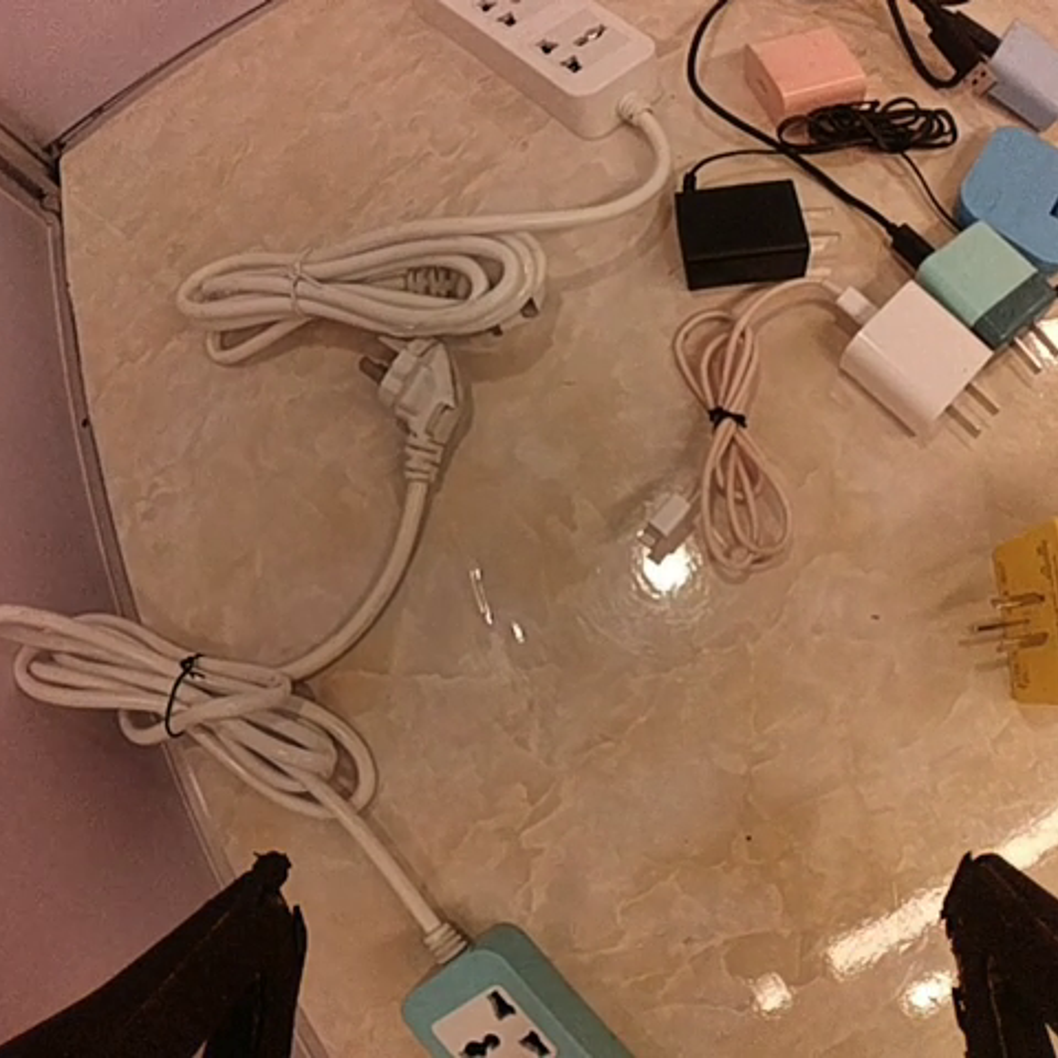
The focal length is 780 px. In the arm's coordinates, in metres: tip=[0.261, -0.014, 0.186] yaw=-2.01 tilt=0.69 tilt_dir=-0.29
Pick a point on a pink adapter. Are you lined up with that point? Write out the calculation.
Pink adapter: at (807, 71)
Going straight down, the gripper lands at: (678, 780)
Gap right in the image ≈ 0.072 m
Gap up in the image ≈ 0.285 m
Image right, in the arm's axes = (cos(yaw), sin(yaw)) = (cos(-2.01), sin(-2.01)) = (-0.425, -0.905)
Image up, in the arm's axes = (-sin(yaw), cos(yaw)) = (0.905, -0.425)
Move = gap right · image right + gap up · image up = 0.072 · (-0.425, -0.905) + 0.285 · (0.905, -0.425) = (0.227, -0.186) m
New position = tip + move = (0.261, -0.014) + (0.227, -0.186) = (0.488, -0.200) m
Length of the move = √(0.227² + (-0.186)²) = 0.293 m
Lined up (within 0.02 m)? 0.293 ≥ 0.02, so no
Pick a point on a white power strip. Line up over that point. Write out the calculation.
White power strip: at (567, 54)
Going straight down, the gripper lands at: (678, 780)
Gap right in the image ≈ -0.033 m
Gap up in the image ≈ 0.303 m
Image right, in the arm's axes = (cos(yaw), sin(yaw)) = (cos(-2.01), sin(-2.01)) = (-0.425, -0.905)
Image up, in the arm's axes = (-sin(yaw), cos(yaw)) = (0.905, -0.425)
Move = gap right · image right + gap up · image up = -0.033 · (-0.425, -0.905) + 0.303 · (0.905, -0.425) = (0.288, -0.099) m
New position = tip + move = (0.261, -0.014) + (0.288, -0.099) = (0.549, -0.113) m
Length of the move = √(0.288² + (-0.099)²) = 0.305 m
Lined up before the move (within 0.02 m)? 0.305 ≥ 0.02, so no
